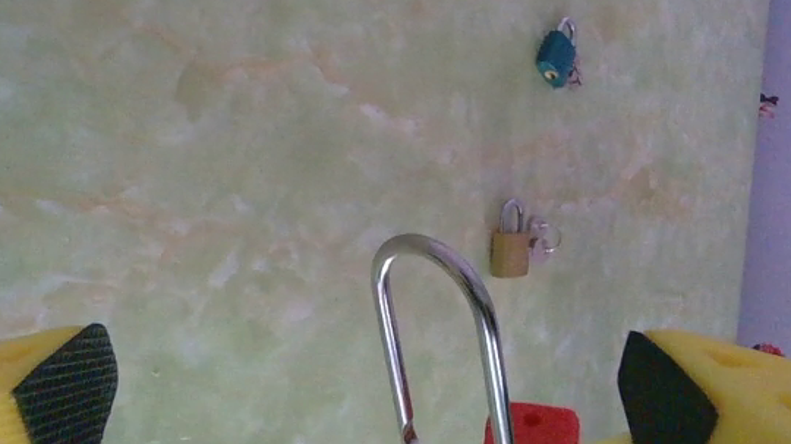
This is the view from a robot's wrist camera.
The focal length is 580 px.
[request] What's the lateral misalignment of the small blue padlock relative to the jaws?
A. 0.110 metres left
B. 0.110 metres right
[reply] B.
[request] What distance along the pointing axis separates the jaws from the small blue padlock?
A. 0.034 metres
B. 0.257 metres
C. 0.130 metres
D. 0.066 metres
[reply] B.
